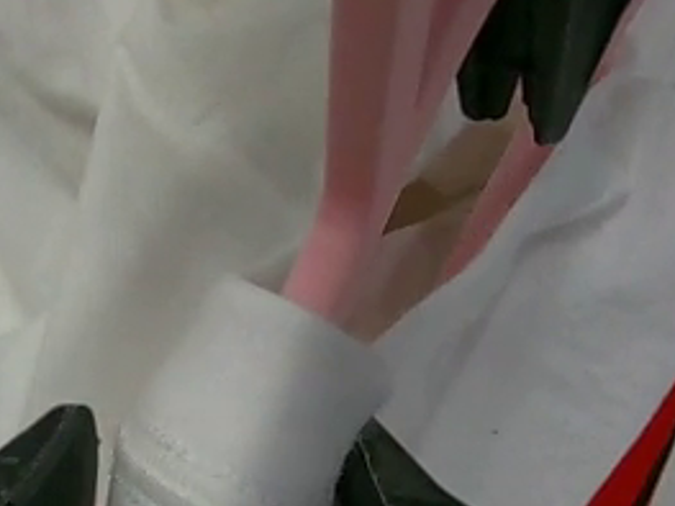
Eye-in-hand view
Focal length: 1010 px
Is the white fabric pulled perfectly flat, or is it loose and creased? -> Loose and creased
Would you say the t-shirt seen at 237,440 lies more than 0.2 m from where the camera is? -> Nope
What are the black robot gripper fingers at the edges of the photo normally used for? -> Grasping and holding objects
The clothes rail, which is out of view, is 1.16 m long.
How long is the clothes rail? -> The clothes rail is 1.16 m long.
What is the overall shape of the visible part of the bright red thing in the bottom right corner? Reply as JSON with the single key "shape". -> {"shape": "narrow diagonal strip"}
